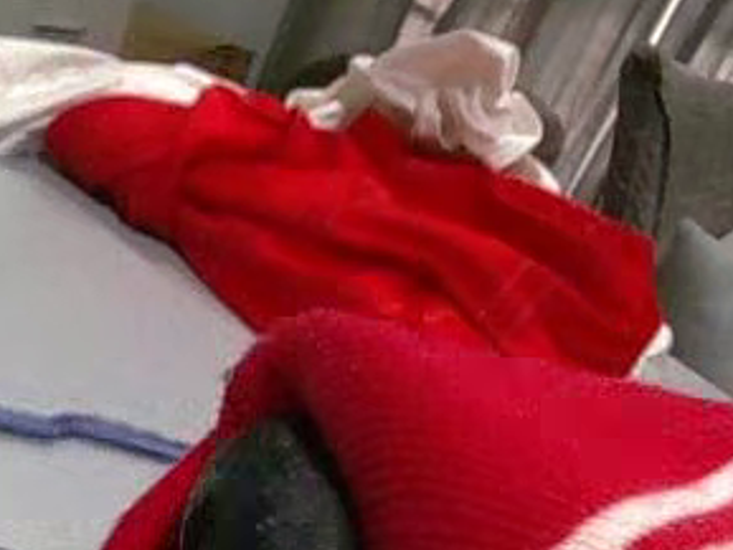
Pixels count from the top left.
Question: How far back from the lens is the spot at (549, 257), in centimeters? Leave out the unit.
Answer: 49.4

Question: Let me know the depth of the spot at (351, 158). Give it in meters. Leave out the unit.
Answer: 0.549

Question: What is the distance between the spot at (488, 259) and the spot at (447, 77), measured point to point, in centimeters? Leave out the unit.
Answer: 16.3

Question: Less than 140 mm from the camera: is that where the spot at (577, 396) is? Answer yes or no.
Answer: Yes.

